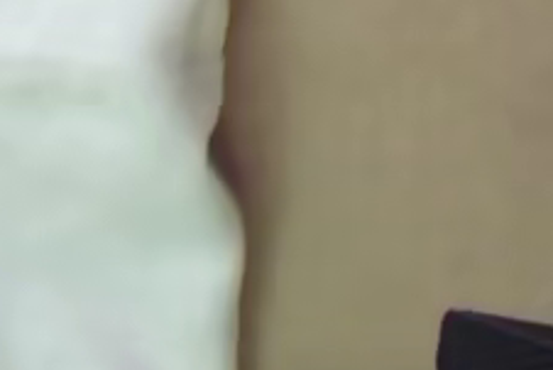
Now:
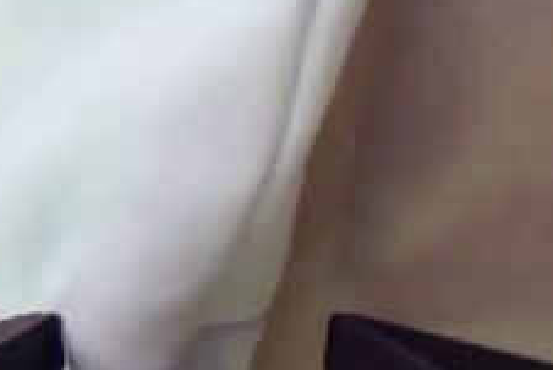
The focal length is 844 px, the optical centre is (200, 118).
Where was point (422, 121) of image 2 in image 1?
out of view
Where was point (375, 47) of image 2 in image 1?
out of view
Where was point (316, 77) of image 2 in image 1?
out of view
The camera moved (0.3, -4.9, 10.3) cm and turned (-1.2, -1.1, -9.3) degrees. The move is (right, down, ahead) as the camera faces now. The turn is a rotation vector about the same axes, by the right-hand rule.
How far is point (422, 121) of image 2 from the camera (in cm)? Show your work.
In image 1: out of view, so can't triangulate
Depth ≈ 10.2 cm
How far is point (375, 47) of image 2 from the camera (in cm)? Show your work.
In image 1: out of view, so can't triangulate
Depth ≈ 10.0 cm
